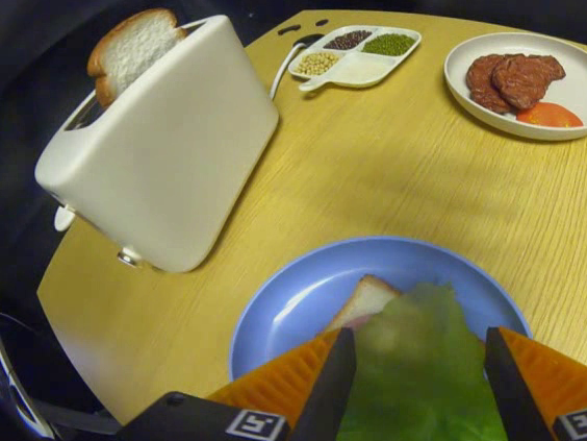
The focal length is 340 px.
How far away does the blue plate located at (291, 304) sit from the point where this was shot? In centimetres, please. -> 23.6 cm
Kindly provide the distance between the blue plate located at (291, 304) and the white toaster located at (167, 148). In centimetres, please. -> 16.0 cm
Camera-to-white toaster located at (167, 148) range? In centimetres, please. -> 24.8 cm
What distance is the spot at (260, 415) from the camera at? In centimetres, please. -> 8.1 cm
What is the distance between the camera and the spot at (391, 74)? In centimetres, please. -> 37.3 cm
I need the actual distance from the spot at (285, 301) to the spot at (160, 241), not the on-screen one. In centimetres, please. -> 11.7 cm
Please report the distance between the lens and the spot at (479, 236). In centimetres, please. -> 22.7 cm
